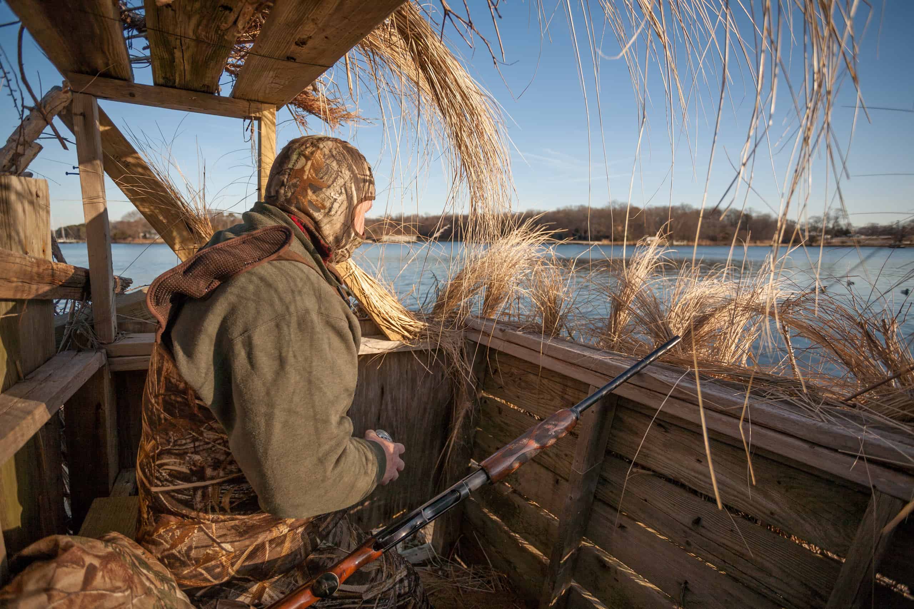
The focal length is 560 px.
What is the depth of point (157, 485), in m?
1.255
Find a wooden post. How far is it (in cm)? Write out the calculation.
Pixel: (94, 214)
Edge pixels: (83, 93), (107, 341)
Size in the image = √((107 - 83)² + (341 - 93)²) = 249 px
True size ≈ 75.0 cm
Distance = focal length · true size / size in the image = 560 · 75.0 / 249 = 168.7 cm
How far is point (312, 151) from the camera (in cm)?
133.3
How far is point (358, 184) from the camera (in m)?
1.394
